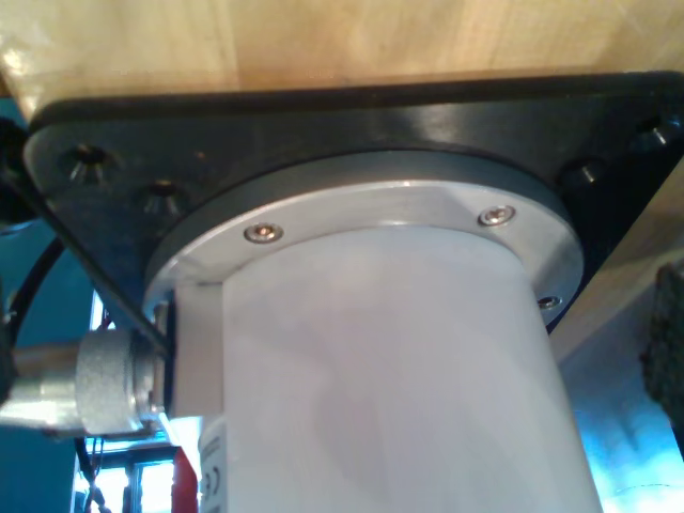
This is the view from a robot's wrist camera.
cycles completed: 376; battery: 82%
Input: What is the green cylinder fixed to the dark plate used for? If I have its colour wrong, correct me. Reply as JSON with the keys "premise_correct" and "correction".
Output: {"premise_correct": false, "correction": "The cylinder fixed to the dark plate is white, not green."}
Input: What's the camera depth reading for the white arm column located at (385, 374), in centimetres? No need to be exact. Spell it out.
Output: Fifteen centimetres
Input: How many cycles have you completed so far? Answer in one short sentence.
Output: I have completed 376 cycles.
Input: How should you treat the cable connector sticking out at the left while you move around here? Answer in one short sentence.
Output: Keep clear of it and avoid pulling or bending its cable.
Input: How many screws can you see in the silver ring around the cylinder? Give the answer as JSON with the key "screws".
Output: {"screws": 3}
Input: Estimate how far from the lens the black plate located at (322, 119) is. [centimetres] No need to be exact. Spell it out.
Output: Thirteen centimetres
